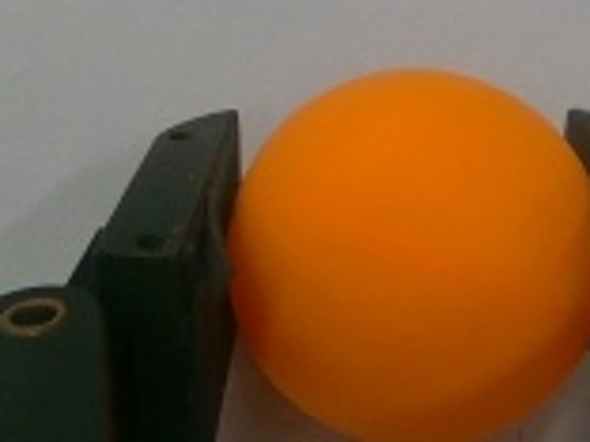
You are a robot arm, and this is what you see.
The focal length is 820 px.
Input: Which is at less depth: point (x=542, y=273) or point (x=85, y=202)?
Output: Point (x=542, y=273).
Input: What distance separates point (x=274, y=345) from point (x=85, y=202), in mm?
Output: Roughly 48 millimetres.
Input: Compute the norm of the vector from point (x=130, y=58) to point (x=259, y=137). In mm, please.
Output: Roughly 24 millimetres.
